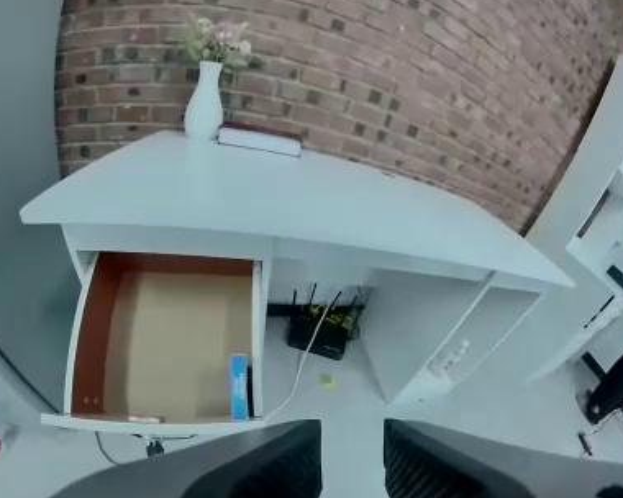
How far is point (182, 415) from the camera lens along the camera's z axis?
0.372 meters

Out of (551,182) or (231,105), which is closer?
(231,105)

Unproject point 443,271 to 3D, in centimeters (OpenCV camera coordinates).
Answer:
(26.0, 3.7, 44.8)

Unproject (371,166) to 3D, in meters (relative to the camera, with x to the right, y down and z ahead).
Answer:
(0.226, -0.332, 0.963)

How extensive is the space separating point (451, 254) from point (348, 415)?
78.3 cm

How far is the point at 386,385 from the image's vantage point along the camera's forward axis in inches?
35.86

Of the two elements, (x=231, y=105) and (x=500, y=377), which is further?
(x=500, y=377)

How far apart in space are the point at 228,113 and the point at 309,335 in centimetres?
93.9

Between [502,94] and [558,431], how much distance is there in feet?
6.082

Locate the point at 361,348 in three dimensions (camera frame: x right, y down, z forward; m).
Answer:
(0.241, 0.489, 1.141)

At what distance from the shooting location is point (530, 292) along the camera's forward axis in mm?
645

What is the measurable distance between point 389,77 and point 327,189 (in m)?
0.592

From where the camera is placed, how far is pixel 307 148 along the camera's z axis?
89.6 centimetres

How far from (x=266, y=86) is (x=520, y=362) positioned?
186.8 cm

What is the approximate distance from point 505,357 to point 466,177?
1160 mm

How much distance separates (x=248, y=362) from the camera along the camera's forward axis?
14.79 inches

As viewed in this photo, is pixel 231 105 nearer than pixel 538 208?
Yes

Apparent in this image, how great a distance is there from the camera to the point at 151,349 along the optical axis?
429 mm

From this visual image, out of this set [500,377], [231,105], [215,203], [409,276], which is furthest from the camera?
[500,377]

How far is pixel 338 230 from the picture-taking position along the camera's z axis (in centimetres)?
37.4

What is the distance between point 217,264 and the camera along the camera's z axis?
0.525 metres

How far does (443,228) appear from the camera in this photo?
53.8cm

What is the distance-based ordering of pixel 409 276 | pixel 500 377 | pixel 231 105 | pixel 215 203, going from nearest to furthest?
pixel 215 203, pixel 231 105, pixel 409 276, pixel 500 377
